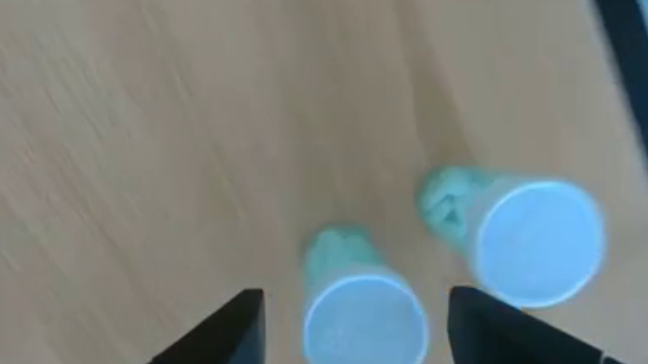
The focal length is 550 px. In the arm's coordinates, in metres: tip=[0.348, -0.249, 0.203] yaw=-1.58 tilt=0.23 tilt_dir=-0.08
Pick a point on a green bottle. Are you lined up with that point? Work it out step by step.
Green bottle: pixel (359, 325)
Spot straight below the gripper: (352, 316)
Gap right in the image ≈ 0.001 m
Gap up in the image ≈ -0.002 m
Image right, in the arm's axes = (cos(yaw), sin(yaw)) = (cos(-1.58), sin(-1.58)) = (-0.009, -1.000)
Image up, in the arm's axes = (-sin(yaw), cos(yaw)) = (1.000, -0.009)
Move = gap right * image right + gap up * image up = 0.001 * (-0.009, -1.000) + (-0.002) * (1.000, -0.009) = (-0.002, -0.001) m
Target = tip + move = (0.348, -0.249) + (-0.002, -0.001) = (0.346, -0.250) m
Distance to move = sqrt((-0.002)^2 + (-0.001)^2) = 0.002 m
Lined up (within 0.02 m)? 0.002 < 0.02, so yes
